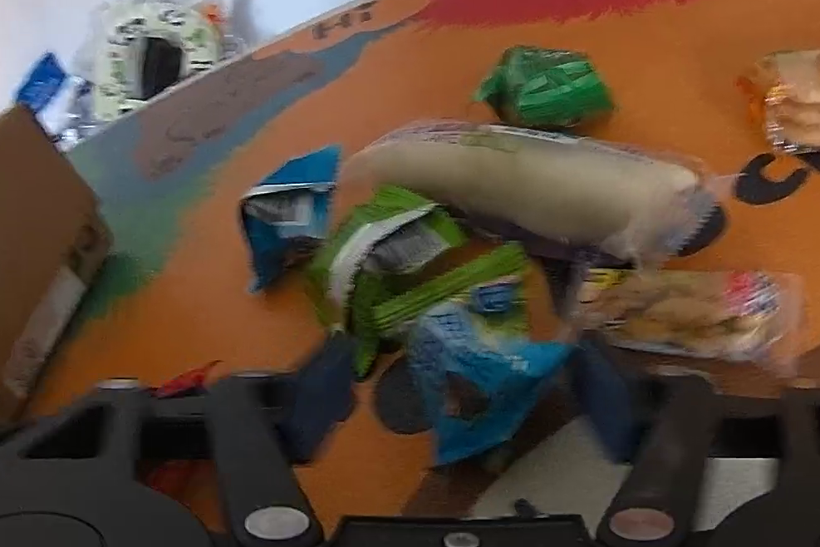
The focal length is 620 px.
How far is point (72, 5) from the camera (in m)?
1.685
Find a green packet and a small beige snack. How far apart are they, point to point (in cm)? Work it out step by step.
Green packet: pixel (533, 89), depth ~ 23.5 cm
Small beige snack: pixel (815, 100), depth ~ 18.7 cm
Offset in the image plane ~ 9.4 cm
Depth offset = 23.5 - 18.7 = 4.8 cm
Total distance = sqrt(offset in the image plane**2 + depth offset**2) = sqrt(9.4**2 + 4.8**2) = 10.6 cm
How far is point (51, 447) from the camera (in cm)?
6.9
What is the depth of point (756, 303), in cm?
14.8
